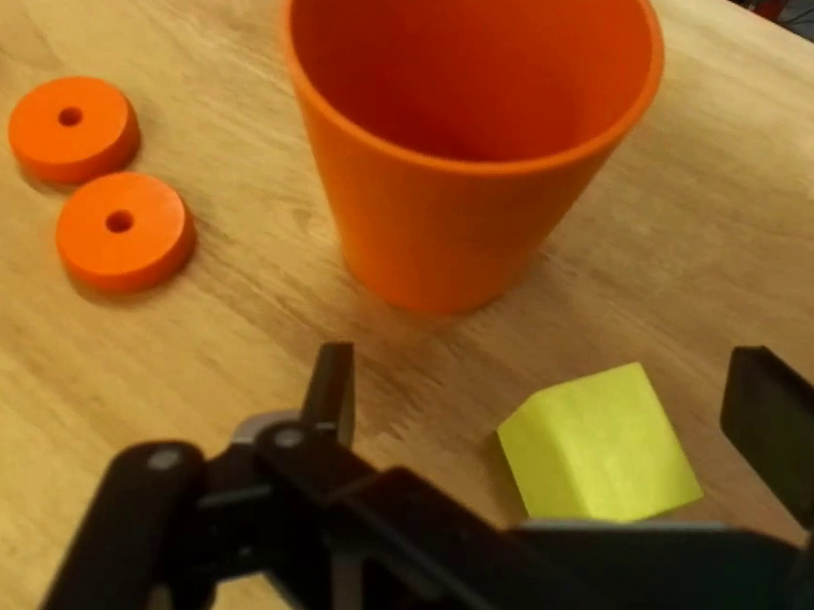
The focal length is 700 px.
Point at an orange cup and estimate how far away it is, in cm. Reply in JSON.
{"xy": [475, 47], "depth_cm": 18.7}
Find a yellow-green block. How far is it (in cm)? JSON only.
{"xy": [601, 467], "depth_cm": 15.7}
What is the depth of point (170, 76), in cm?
23.8
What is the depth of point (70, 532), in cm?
17.0
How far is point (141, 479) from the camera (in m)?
0.102
